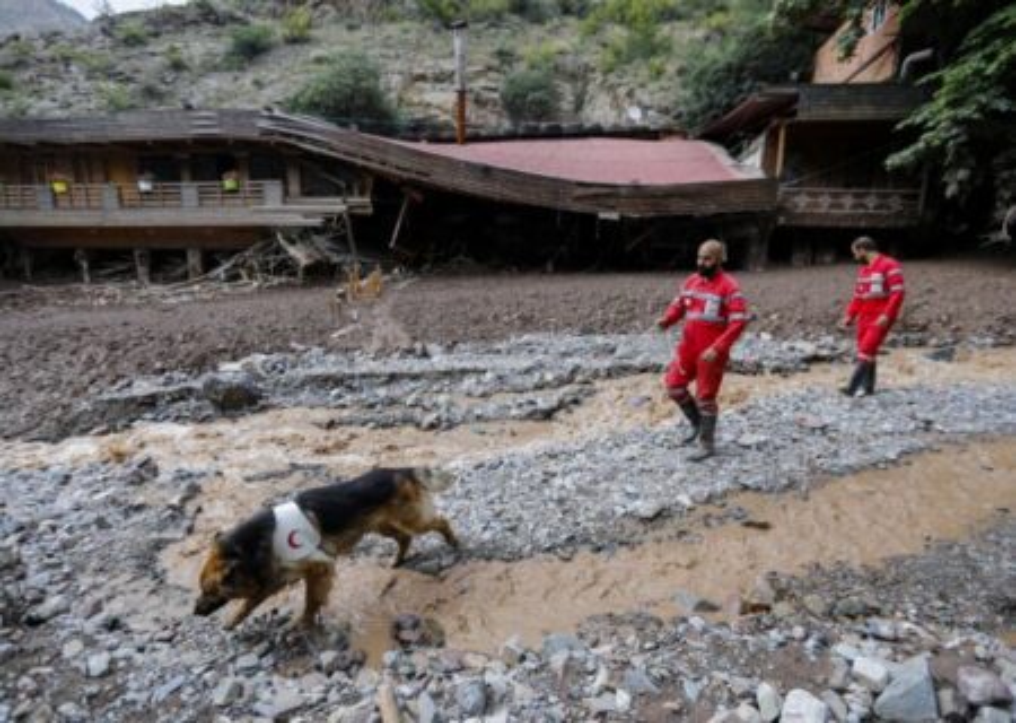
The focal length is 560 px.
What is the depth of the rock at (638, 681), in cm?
300.4
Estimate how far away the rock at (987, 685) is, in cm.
274.2
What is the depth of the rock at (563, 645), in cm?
341.8
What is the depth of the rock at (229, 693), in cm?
313.0
